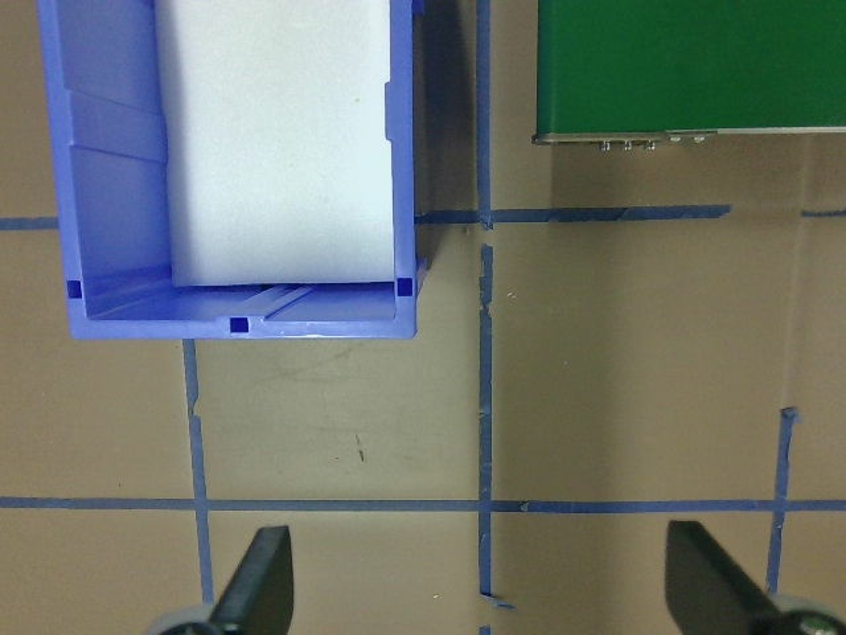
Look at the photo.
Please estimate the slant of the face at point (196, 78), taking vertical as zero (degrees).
Around 88°.
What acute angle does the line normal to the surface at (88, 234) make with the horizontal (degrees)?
Around 3°.
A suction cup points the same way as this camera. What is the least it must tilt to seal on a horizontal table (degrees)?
Around 11°.
